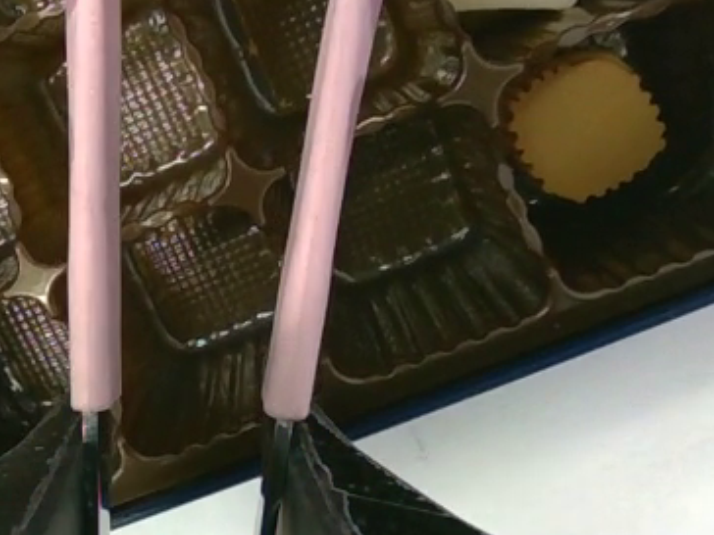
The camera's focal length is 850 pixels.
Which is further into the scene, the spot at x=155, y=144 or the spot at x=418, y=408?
spot at x=155, y=144
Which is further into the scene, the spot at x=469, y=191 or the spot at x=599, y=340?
spot at x=469, y=191
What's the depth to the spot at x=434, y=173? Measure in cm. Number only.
20
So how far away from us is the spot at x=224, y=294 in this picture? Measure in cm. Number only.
20
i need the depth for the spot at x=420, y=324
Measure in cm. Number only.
18
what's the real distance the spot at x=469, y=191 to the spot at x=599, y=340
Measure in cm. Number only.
5
